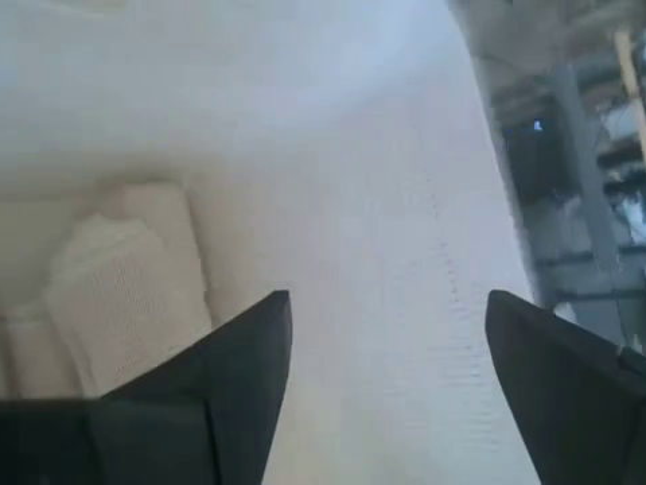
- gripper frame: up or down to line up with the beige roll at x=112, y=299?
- Down.
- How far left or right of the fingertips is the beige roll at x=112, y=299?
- Left 12.6 centimeters.
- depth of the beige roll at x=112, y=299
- Approximately 21.9 centimeters.
